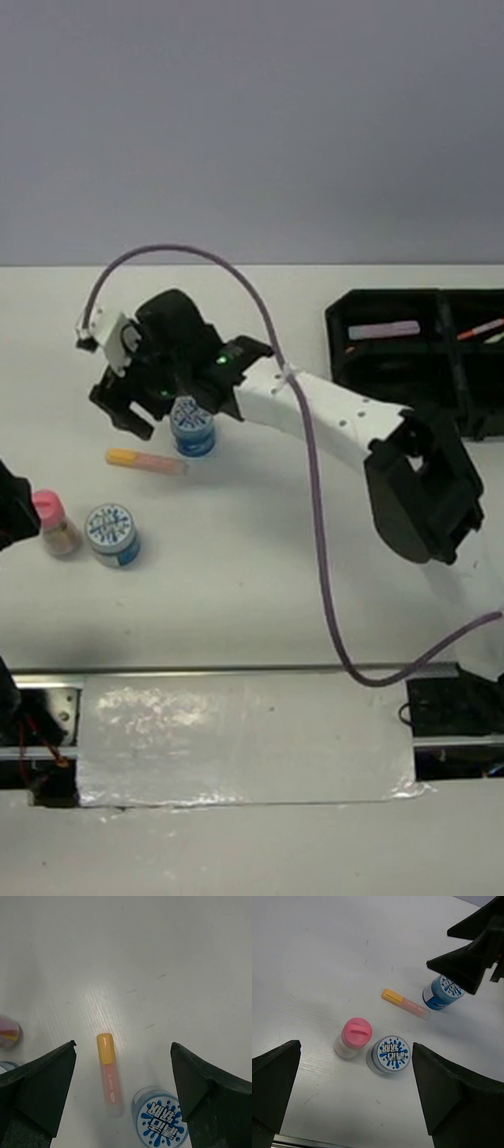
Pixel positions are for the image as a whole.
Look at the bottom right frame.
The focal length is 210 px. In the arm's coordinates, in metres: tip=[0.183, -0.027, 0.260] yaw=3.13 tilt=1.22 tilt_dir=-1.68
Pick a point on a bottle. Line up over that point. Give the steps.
Bottle: pixel (353, 1037)
Spot straight below the gripper: (327, 1074)
Offset right in the picture ≈ 0.024 m
Offset up in the picture ≈ 0.041 m
Picture right, in the arm's axes = (cos(yaw), sin(yaw)) = (cos(3.13), sin(3.13)) = (-1.000, 0.012)
Picture up, in the arm's axes = (-sin(yaw), cos(yaw)) = (-0.012, -1.000)
Move = offset right × picture right + offset up × picture up = 0.024 × (-1.000, 0.012) + 0.041 × (-0.012, -1.000) = (-0.024, -0.041) m
Goal = tip + move = (0.183, -0.027) + (-0.024, -0.041) = (0.159, -0.068) m
Length of the move = √((-0.024)² + (-0.041)²) = 0.048 m
Already lined up (within 0.02 m)? 0.048 ≥ 0.02, so no
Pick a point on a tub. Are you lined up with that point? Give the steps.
Tub: pixel (390, 1053)
Spot straight below the gripper: (327, 1074)
Offset right in the picture ≈ 0.098 m
Offset up in the picture ≈ 0.032 m
Picture right, in the arm's axes = (cos(yaw), sin(yaw)) = (cos(3.13), sin(3.13)) = (-1.000, 0.012)
Picture up, in the arm's axes = (-sin(yaw), cos(yaw)) = (-0.012, -1.000)
Move = offset right × picture right + offset up × picture up = 0.098 × (-1.000, 0.012) + 0.032 × (-0.012, -1.000) = (-0.098, -0.031) m
Goal = tip + move = (0.183, -0.027) + (-0.098, -0.031) = (0.085, -0.058) m
Length of the move = √((-0.098)² + (-0.031)²) = 0.103 m
Lined up (within 0.02 m)? 0.103 ≥ 0.02, so no
